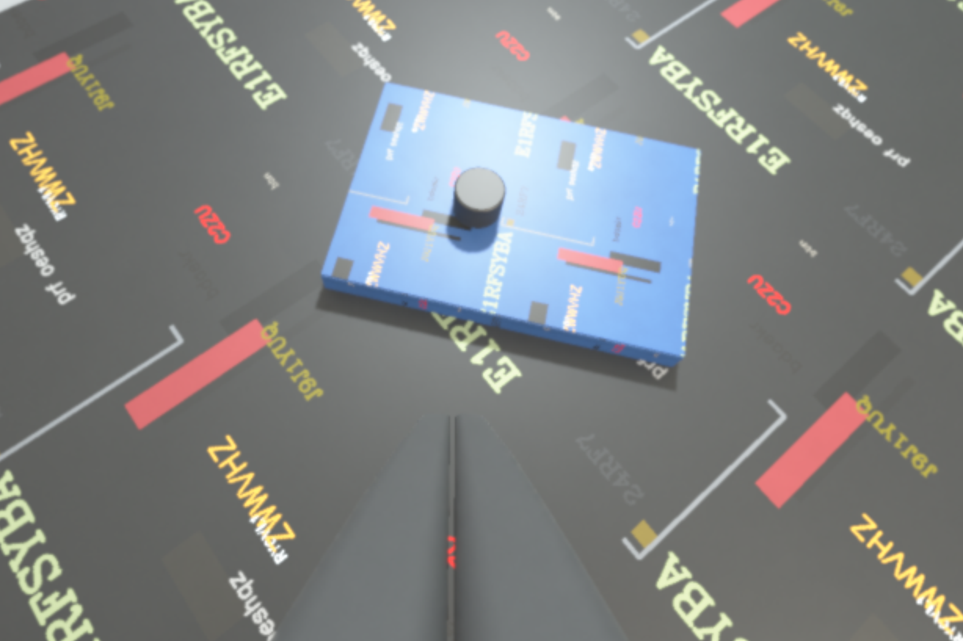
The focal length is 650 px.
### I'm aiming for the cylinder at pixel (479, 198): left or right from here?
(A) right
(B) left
(A)

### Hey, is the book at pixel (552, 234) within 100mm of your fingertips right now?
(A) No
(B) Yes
(A)

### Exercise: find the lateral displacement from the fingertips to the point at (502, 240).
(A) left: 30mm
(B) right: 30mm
(B)

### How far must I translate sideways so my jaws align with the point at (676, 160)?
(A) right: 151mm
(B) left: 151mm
(A)

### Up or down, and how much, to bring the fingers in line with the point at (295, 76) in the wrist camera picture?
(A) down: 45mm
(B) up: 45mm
(B)

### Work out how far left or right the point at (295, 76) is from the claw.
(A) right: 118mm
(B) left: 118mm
(B)

